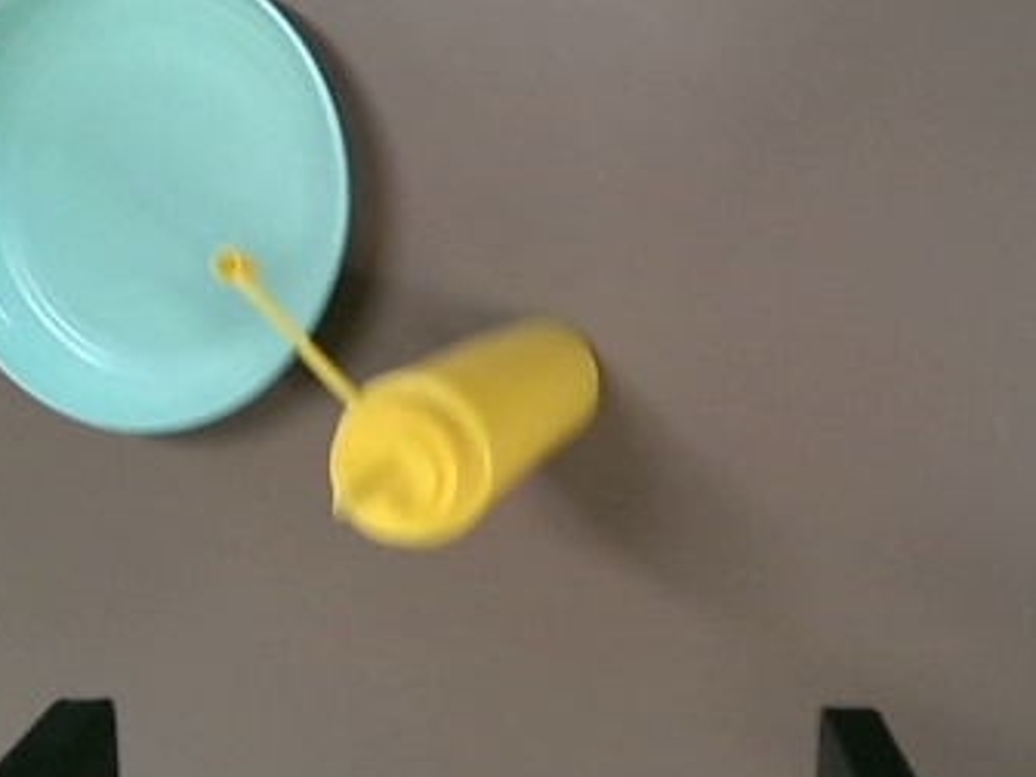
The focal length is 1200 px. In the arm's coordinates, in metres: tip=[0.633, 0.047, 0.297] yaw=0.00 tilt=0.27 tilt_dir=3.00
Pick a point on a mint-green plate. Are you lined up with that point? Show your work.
Mint-green plate: at (134, 115)
Where the gripper would land: (728, 394)
Error right in the image ≈ -0.246 m
Error up in the image ≈ 0.111 m
Image right, in the arm's axes = (cos(yaw), sin(yaw)) = (cos(0.00), sin(0.00)) = (1.000, 0.000)
Image up, in the arm's axes = (-sin(yaw), cos(yaw)) = (0.000, 1.000)
Move = error right × image right + error up × image up = -0.246 × (1.000, 0.000) + 0.111 × (0.000, 1.000) = (-0.246, 0.111) m
Goal = tip + move = (0.633, 0.047) + (-0.246, 0.111) = (0.387, 0.158) m
Distance to move = √((-0.246)² + 0.111²) = 0.270 m
Lined up (within 0.02 m)? 0.270 ≥ 0.02, so no
